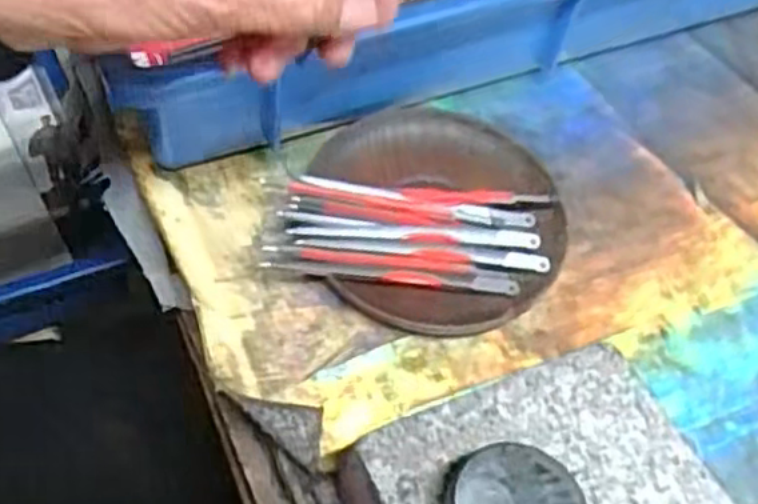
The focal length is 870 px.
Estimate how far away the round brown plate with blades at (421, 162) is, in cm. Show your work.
Edge pixels: (308, 171), (548, 173)
Physical span ≈ 10.6 cm
Span in the image = sqrt((548 - 308)^2 + (173 - 171)^2) = 240 px
Distance = focal length * physical span / span in the image = 870 * 10.6 / 240 = 38.4 cm
